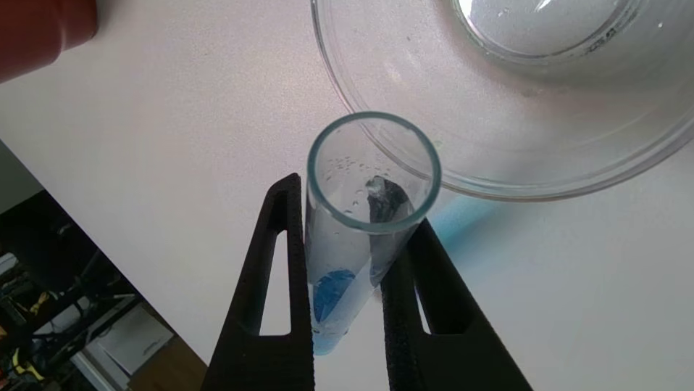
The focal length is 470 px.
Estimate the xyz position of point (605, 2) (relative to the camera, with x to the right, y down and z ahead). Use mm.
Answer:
(64, -48, 124)

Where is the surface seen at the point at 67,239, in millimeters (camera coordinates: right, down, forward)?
(-984, 155, 1547)

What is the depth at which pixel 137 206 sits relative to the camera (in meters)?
0.34

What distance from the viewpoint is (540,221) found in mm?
166

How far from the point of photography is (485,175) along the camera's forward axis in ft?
0.42

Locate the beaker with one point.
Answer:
(536,95)

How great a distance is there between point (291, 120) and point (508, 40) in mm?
98

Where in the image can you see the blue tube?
(358, 239)

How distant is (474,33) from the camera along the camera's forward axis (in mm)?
145

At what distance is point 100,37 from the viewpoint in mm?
254

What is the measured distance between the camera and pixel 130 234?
1.237ft

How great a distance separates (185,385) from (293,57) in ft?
7.94

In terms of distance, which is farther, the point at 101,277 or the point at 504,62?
the point at 101,277

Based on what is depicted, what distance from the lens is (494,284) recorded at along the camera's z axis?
192mm

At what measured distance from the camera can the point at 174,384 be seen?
7.293ft

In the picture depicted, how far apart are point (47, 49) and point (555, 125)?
0.23 metres

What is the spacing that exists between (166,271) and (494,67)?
0.31m

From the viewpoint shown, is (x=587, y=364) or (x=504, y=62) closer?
(x=504, y=62)

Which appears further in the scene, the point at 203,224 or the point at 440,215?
the point at 203,224
